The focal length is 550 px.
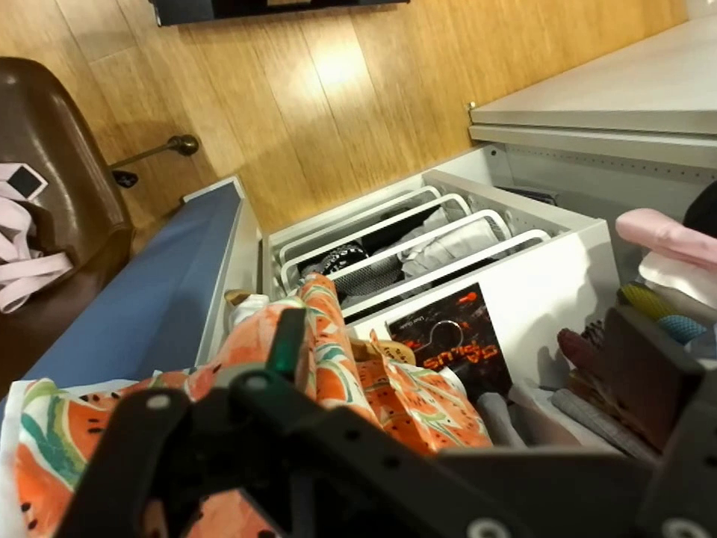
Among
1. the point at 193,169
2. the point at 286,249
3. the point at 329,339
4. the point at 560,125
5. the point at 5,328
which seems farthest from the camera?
the point at 193,169

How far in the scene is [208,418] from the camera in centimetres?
11.3

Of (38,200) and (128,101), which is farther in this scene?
(128,101)

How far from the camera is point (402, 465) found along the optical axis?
86 millimetres

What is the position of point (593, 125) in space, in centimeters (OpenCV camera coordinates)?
(44.2, -26.9, 103.9)

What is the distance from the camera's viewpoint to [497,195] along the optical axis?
1.108 metres

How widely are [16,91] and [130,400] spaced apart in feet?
3.831

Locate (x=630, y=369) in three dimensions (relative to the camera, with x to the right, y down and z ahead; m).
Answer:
(0.072, 0.026, 0.145)

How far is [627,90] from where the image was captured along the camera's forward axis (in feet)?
3.505

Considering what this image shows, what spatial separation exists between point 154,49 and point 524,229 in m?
1.103

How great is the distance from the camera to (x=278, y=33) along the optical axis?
150.8cm

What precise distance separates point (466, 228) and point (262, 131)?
778 mm

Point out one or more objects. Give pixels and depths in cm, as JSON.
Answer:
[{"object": "dark booklet", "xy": [452, 337], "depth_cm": 78.0}]

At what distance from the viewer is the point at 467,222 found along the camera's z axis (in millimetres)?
1052

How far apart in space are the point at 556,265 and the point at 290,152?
1.005m

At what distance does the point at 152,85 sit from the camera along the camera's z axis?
58.70 inches

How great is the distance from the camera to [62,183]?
3.591 ft

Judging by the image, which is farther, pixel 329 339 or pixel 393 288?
pixel 393 288
